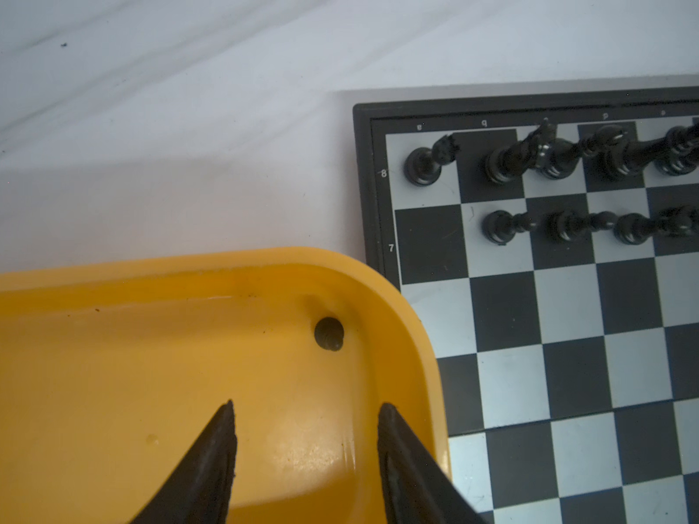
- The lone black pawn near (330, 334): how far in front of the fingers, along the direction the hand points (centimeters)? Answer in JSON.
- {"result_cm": 5.8}
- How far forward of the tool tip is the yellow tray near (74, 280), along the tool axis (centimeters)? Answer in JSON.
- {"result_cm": 1.7}
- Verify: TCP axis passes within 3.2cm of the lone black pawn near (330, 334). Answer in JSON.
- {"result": true}
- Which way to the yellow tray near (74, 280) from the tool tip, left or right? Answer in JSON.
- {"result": "left"}
